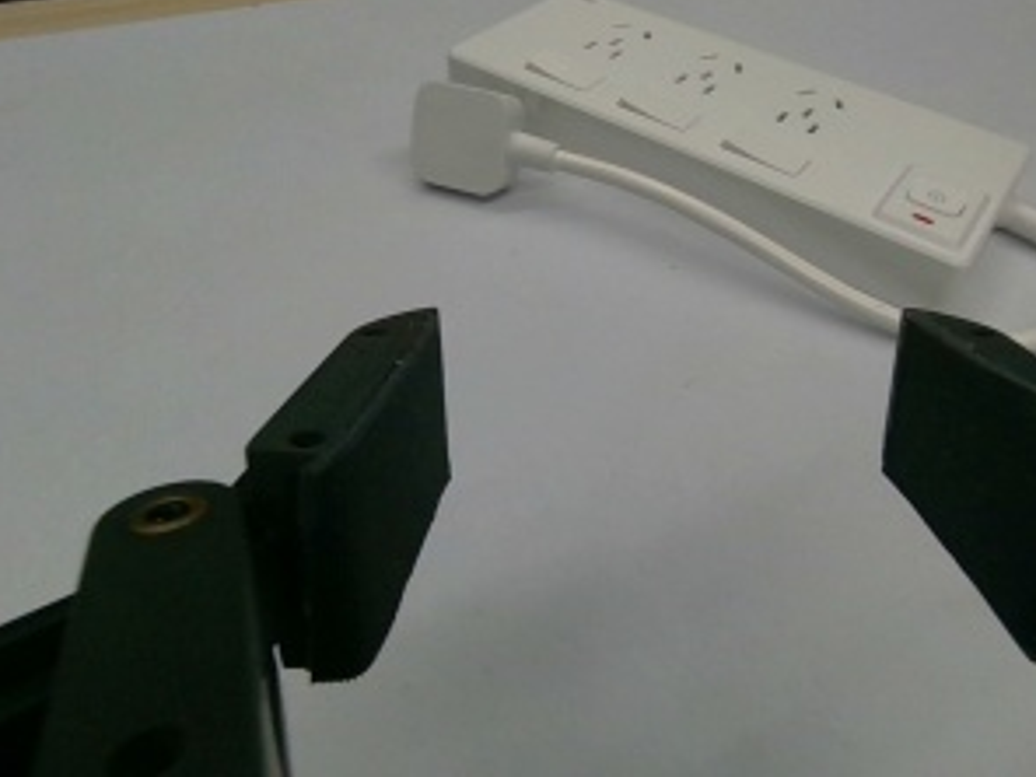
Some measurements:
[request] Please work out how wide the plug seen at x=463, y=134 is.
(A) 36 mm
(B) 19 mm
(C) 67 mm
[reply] (A) 36 mm
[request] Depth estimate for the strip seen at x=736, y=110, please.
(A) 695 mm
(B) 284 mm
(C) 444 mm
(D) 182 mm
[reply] (B) 284 mm
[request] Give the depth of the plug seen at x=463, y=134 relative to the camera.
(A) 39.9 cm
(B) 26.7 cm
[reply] (B) 26.7 cm
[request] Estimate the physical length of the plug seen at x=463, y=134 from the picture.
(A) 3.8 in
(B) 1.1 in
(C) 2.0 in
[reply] (C) 2.0 in
